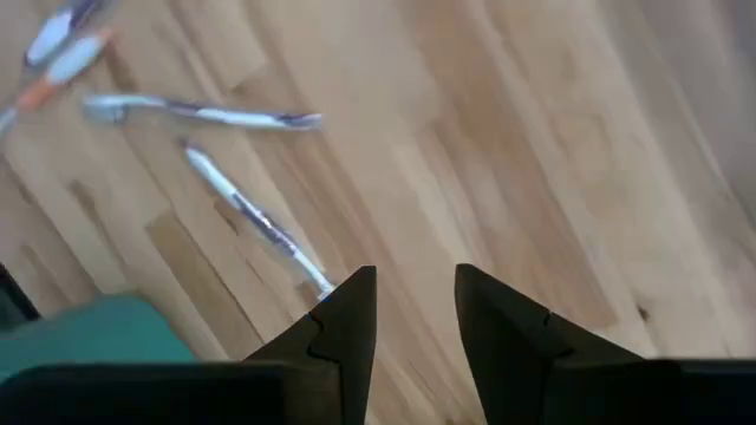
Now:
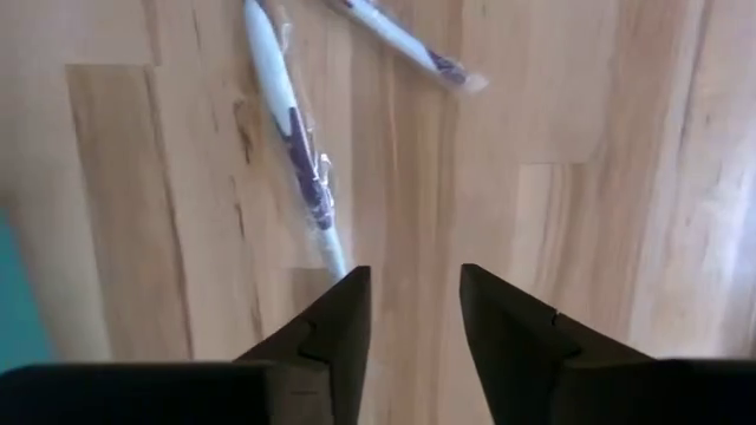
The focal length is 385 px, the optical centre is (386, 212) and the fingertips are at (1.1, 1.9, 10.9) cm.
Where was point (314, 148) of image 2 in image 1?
[261, 209]
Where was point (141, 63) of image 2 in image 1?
[166, 208]
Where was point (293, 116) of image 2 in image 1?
[237, 198]
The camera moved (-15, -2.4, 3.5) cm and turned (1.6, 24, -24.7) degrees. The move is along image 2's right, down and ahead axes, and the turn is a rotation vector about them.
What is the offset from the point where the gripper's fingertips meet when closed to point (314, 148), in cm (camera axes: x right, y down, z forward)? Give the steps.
Match in image 1: (261, 209)
Lens distortion: small
With the camera's turn undone = (261, 209) rotated by (-1.6, -24, 24.7) degrees = (62, 114)
Disparity in x = 62 - 314 = -252 px
Pixels from centre = 62 - 386 = -324 px
Depth = (focal length * move right - pixels from centre * move ahead) / disparity = (385 * (-15) - (-324) * 3.5) / (-252) = (-5775 - (-1134)) / (-252) = -4641 / (-252) = 18.4 cm
Right of the camera = (x - centre x) * depth / focal length = (314 - 386) * 18.4 / 385 = -3.4 cm
Down from the camera = (y - centre y) * depth / focal length = (148 - 212) * 18.4 / 385 = -3.1 cm
From the fingertips = (right, down, depth) - fingertips = (-3.4, -3.1, 18.4) - (1.1, 1.9, 10.9) = (-4.5, -5.0, 7.5) cm
Between the fingers? no
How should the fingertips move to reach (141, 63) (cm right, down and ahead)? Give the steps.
Match in image 1: (166, 208)
Lens distortion: small
With the camera's turn undone = (166, 208) rotated by (-1.6, -24, 24.7) degrees = (-95, 42)
Disparity in x = -95 - 141 = -236 px
Pixels from centre = -95 - 386 = -481 px
Depth = (focal length * move right - pixels from centre * move ahead) / disparity = (385 * (-15) - (-481) * 3.5) / (-236) = (-5775 - (-1683.5)) / (-236) = -4091.5 / (-236) = 17.3 cm
Right of the camera = (x - centre x) * depth / focal length = (141 - 386) * 17.3 / 385 = -11.0 cm
Down from the camera = (y - centre y) * depth / focal length = (63 - 212) * 17.3 / 385 = -6.7 cm
From the fingertips = (right, down, depth) - fingertips = (-11.0, -6.7, 17.3) - (1.1, 1.9, 10.9) = (-12.1, -8.6, 6.4) cm
Between the fingers? no
